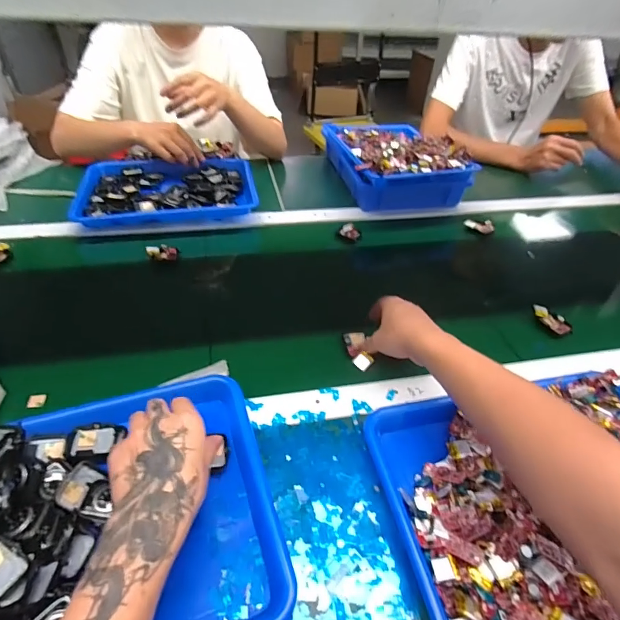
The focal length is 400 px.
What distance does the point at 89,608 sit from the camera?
242mm

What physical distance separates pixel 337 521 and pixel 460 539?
108 millimetres

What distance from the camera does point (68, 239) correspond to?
71.7cm

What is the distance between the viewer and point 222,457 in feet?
1.33

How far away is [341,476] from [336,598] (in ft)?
0.34

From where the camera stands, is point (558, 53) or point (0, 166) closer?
point (0, 166)

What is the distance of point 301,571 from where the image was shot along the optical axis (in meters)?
0.35

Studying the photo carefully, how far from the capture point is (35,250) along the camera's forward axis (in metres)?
0.68

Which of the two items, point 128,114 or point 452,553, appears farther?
point 128,114

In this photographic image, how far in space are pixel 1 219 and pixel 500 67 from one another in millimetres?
1178

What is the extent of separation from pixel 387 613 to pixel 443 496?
0.356 feet

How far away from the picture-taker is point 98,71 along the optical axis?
2.930 ft

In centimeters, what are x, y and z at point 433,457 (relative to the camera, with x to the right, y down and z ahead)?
(13.0, 15.6, 42.6)

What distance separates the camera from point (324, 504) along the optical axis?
15.28 inches

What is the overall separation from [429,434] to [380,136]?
2.442ft

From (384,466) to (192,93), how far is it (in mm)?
681

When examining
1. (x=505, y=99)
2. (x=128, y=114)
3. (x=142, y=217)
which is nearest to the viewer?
(x=142, y=217)

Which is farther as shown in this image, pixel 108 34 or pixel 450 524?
pixel 108 34

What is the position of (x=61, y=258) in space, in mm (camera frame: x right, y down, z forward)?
(-440, -91, 712)

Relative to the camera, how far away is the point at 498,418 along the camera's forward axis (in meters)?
0.33

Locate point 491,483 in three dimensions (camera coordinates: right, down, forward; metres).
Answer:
(0.175, 0.168, 0.388)

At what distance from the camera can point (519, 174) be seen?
99.6 centimetres

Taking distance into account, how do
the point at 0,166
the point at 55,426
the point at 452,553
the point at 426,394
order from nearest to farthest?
1. the point at 452,553
2. the point at 55,426
3. the point at 426,394
4. the point at 0,166
